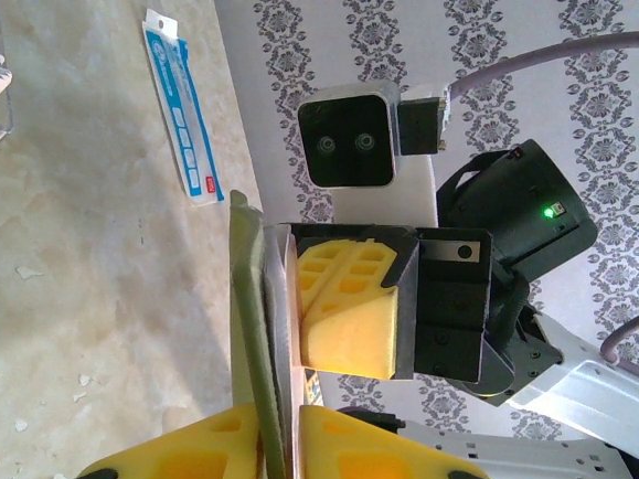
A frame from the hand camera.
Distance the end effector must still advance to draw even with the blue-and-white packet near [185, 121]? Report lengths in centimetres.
39.0

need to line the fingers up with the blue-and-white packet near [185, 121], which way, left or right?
left

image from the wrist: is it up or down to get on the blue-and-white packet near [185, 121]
up

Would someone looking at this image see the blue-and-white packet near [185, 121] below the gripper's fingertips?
no

